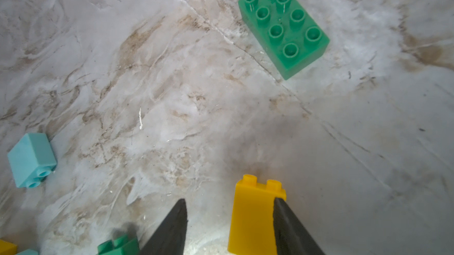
(1) If a card slides sideways across the lens and the small light-blue brick at (31, 157) is still visible after the yellow brick at (252, 239) is hidden, which side did the card come from, right or left?
Solution: Right.
(2) Which direction, right or left in the image, do you nudge the small light-blue brick at (31, 157) to move it farther from the yellow brick at (252, 239)?
Solution: Left.
